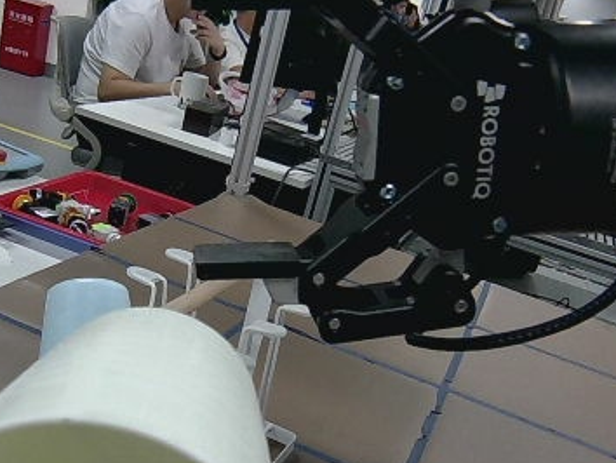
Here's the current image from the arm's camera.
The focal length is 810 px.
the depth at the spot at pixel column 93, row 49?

2753 mm

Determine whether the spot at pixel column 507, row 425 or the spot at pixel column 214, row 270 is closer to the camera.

The spot at pixel column 214, row 270

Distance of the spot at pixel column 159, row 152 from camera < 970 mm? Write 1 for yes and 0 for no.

0

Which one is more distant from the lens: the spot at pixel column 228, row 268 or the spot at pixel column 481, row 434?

The spot at pixel column 481, row 434

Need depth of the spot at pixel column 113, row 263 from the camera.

1015 mm

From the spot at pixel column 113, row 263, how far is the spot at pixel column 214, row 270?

753 mm

